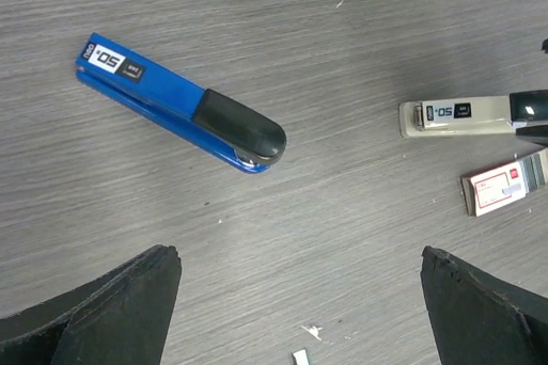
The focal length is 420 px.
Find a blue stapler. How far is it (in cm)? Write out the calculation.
Position in the image: (203, 116)
Endpoints: (82, 50), (279, 157)
Apparent size = √((279 - 82)² + (157 - 50)²) = 224 px
Real size ≈ 14.3 cm
Depth = focal length · real size / apparent size = 420 · 14.3 / 224 = 26.8 cm
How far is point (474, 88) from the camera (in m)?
0.418
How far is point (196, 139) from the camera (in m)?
0.316
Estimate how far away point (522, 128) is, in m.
0.318
